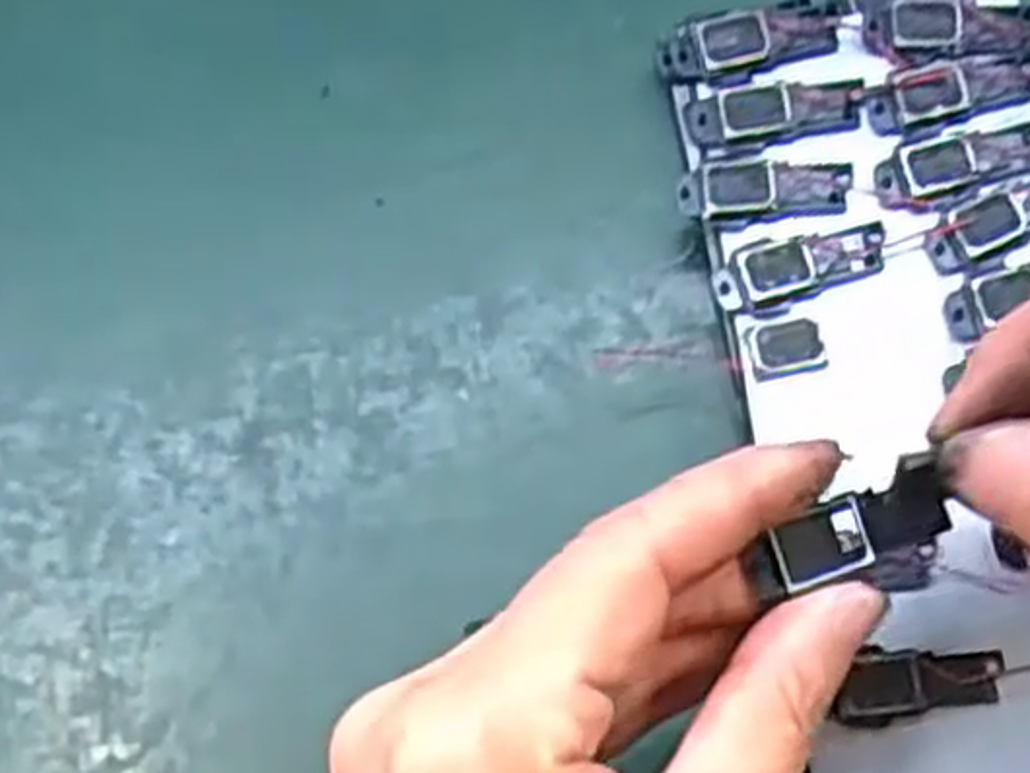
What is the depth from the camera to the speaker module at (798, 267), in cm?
31.0
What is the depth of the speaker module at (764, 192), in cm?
31.3
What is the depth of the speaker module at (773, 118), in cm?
31.7
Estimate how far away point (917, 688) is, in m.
0.29
